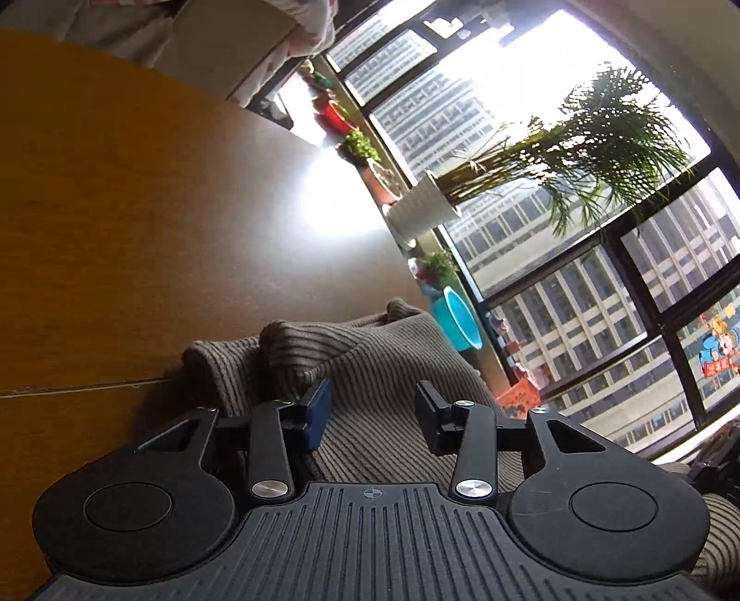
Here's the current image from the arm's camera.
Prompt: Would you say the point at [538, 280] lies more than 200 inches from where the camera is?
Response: no

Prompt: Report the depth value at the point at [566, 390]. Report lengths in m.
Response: It's about 1.820 metres away.

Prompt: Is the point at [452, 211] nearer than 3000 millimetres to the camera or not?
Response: yes

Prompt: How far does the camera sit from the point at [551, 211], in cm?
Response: Looks like 185.5 centimetres.

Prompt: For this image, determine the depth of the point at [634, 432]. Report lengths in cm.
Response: About 154.5 centimetres from the camera.

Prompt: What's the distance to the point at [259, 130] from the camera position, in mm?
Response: Its depth is about 296 millimetres.

